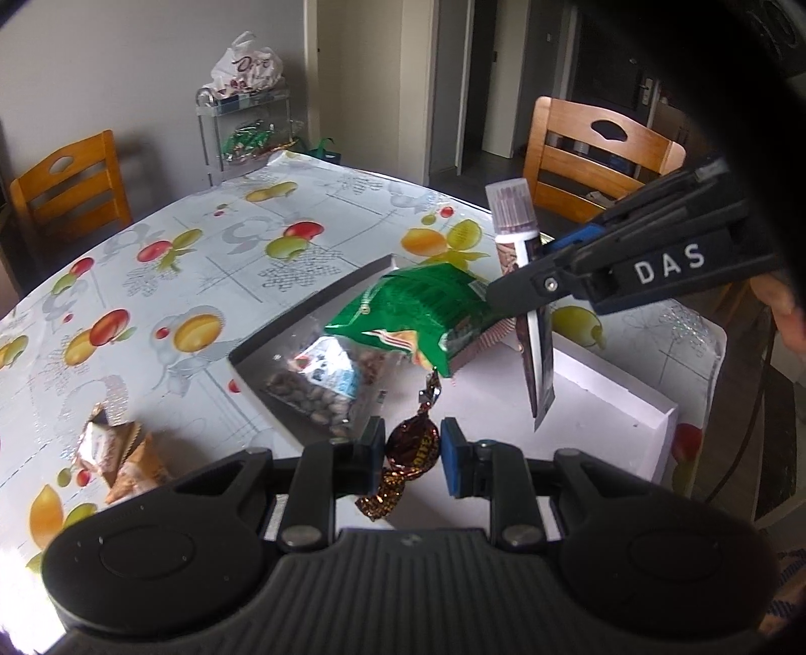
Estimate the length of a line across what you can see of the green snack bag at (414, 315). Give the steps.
True span ≈ 6.9 cm
Endpoints: (402, 350), (433, 264)
Span in the image = sqrt((433 - 402)^2 + (350 - 264)^2) = 91 px
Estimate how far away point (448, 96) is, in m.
2.150
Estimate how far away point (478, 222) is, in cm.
45.1
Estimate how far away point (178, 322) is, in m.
0.343
